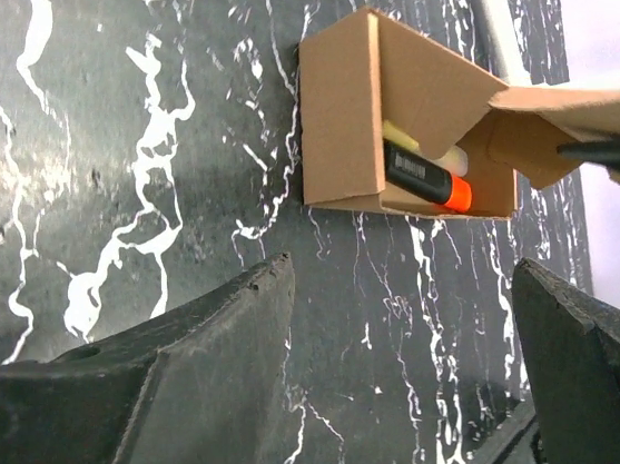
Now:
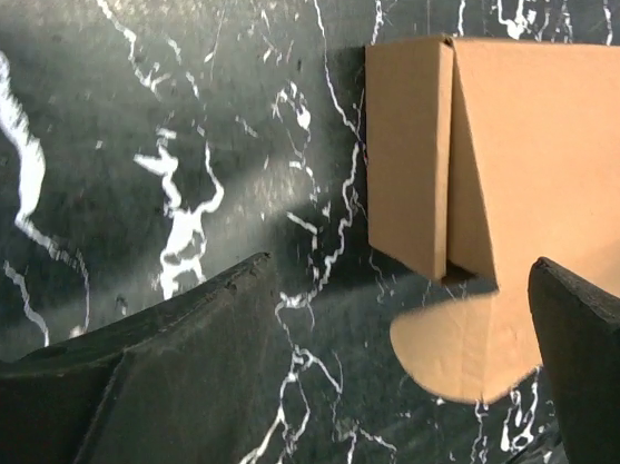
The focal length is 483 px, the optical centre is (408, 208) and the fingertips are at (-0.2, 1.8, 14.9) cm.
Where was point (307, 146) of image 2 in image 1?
[259, 93]
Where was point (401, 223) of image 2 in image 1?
[338, 161]
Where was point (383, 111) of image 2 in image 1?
[316, 80]
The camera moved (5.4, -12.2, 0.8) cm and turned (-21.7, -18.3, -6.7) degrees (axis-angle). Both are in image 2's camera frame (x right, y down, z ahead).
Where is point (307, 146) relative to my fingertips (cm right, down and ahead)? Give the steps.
Match in image 1: (259, 93)
Lens distortion: small
With the camera's turn undone = (259, 93) rotated by (21.7, 18.3, 6.7) degrees = (435, -132)
Shift in y = -132 − 146 = -278 px
Pixels from centre = -132 − 208 = -340 px
Depth = (focal length × move down − pixels from centre × move ahead) / shift = (483 × (-12.2) − (-340) × 0.8) / (-278) = (-5892.6 − (-272)) / (-278) = -5620.6 / (-278) = 20.2 cm
Right of the camera = (x − centre x) × depth / focal length = (307 − 408) × 20.2 / 483 = -4.2 cm
Down from the camera = (y − centre y) × depth / focal length = (146 − 208) × 20.2 / 483 = -2.6 cm
From the fingertips = (right, down, depth) − fingertips = (-4.2, -2.6, 20.2) − (-0.2, 1.8, 14.9) = (-4.0, -4.4, 5.3) cm
If I closed now, would that point be between the fingertips? no
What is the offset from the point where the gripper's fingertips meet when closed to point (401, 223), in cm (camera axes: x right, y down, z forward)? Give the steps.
Match in image 1: (338, 161)
Lens distortion: small
With the camera's turn undone = (338, 161) rotated by (21.7, 18.3, 6.7) degrees = (515, -43)
Shift in y = -43 − 223 = -266 px
Pixels from centre = -43 − 208 = -251 px
Depth = (focal length × move down − pixels from centre × move ahead) / shift = (483 × (-12.2) − (-251) × 0.8) / (-266) = (-5892.6 − (-200.8)) / (-266) = -5691.8 / (-266) = 21.4 cm
Right of the camera = (x − centre x) × depth / focal length = (401 − 408) × 21.4 / 483 = -0.3 cm
Down from the camera = (y − centre y) × depth / focal length = (223 − 208) × 21.4 / 483 = 0.7 cm
From the fingertips = (right, down, depth) − fingertips = (-0.3, 0.7, 21.4) − (-0.2, 1.8, 14.9) = (-0.1, -1.1, 6.5) cm
If I closed now, would that point be between the fingertips? no
